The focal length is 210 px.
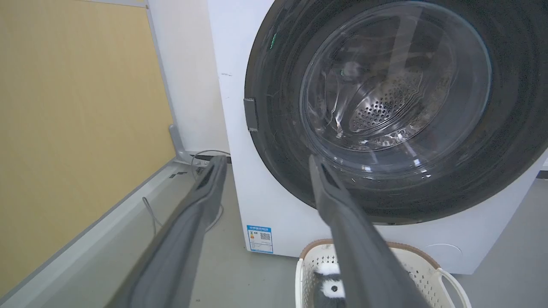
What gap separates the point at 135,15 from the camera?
783mm

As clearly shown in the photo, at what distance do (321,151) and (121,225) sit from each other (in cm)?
84.4

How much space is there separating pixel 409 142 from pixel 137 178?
0.99 m

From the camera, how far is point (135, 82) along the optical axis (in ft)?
2.72

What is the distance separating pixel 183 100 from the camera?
1.02 m

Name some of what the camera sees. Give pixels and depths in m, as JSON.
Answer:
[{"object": "yellow wall", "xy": [64, 128], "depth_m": 0.603}, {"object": "door", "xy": [278, 128], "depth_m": 0.396}]

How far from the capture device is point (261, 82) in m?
0.35

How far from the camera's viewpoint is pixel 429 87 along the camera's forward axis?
374 millimetres

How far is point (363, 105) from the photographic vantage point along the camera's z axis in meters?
0.41

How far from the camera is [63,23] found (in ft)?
1.83

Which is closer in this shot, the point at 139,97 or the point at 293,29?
the point at 293,29

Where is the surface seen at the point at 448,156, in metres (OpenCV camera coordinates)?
(0.329, 0.016, 0.382)

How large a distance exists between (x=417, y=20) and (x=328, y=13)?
14.0cm

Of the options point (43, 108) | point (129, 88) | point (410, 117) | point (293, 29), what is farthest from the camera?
point (129, 88)

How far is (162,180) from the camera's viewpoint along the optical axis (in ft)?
3.46

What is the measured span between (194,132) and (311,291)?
2.958 feet

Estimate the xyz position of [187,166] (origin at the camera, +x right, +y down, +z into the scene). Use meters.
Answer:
(-0.479, 0.103, 1.184)

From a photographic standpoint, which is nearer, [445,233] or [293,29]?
[293,29]
